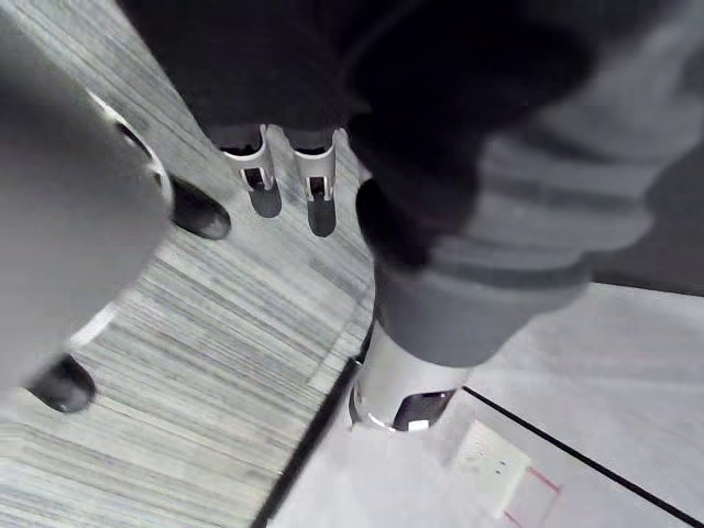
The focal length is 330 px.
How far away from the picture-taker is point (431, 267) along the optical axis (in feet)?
0.195

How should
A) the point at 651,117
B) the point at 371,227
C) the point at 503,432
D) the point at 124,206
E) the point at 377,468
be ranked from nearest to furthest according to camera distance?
the point at 651,117 < the point at 371,227 < the point at 124,206 < the point at 503,432 < the point at 377,468

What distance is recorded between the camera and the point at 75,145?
9.2cm

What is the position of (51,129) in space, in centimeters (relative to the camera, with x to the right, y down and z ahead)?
(-8.0, -3.8, 8.5)

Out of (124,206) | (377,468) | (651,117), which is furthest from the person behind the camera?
(377,468)

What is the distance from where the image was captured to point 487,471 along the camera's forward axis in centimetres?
42.3

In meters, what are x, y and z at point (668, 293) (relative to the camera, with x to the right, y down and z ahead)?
(0.356, 0.019, 0.384)

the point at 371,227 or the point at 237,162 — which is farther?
the point at 237,162

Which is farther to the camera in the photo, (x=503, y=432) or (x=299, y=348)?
(x=299, y=348)

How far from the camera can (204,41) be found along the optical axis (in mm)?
69

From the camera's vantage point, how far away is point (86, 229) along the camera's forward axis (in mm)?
98

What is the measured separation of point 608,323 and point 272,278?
1.738ft

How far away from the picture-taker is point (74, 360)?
1.694 ft

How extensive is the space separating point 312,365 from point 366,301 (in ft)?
0.578

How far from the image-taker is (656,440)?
0.324 metres

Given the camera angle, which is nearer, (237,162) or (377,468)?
(237,162)

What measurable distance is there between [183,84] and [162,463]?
73.7 centimetres

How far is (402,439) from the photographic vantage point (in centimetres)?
55.4

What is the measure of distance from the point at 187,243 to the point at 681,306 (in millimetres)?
687

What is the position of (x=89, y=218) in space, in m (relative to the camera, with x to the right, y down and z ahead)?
(-0.080, -0.017, 0.098)

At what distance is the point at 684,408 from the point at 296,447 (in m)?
0.645

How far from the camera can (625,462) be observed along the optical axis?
332 mm

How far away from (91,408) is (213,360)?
194mm
